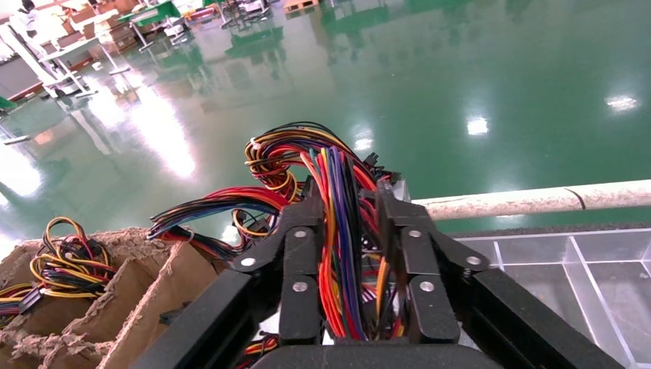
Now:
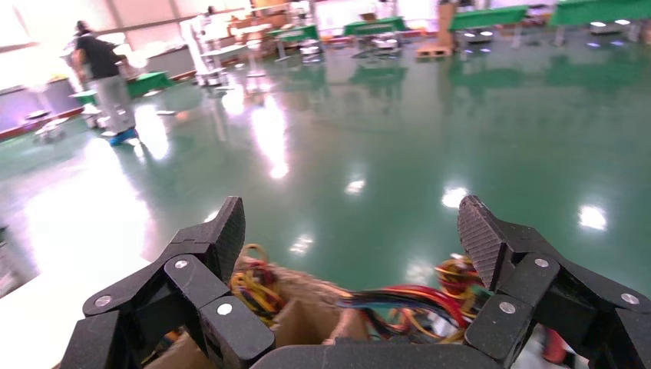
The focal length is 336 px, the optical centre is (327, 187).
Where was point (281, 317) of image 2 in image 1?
[111, 283]
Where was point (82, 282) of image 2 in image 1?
out of view
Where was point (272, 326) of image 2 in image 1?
[100, 296]
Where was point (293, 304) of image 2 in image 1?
[125, 265]
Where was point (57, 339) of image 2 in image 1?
out of view
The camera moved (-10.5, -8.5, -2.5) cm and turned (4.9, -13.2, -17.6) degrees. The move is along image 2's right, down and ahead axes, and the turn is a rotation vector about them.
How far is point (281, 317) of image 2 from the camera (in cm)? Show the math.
Same point in image 1: (111, 283)
Lens distortion: small
With the camera's turn undone = (111, 283) rotated by (-4.9, 13.2, 17.6) degrees = (184, 249)
Parallax in x = 184 - 281 = -97 px
Pixels from centre = 184 - 327 = -143 px
Depth = (focal length · move right - pixels from centre · move ahead) / parallax = (336 · (-10.5) - (-143) · (-2.5)) / (-97) = (-3528 - 357.5) / (-97) = -3885.5 / (-97) = 40.1 cm
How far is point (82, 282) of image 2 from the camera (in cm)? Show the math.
Same point in image 1: out of view, so can't triangulate
Depth ≈ 88.6 cm
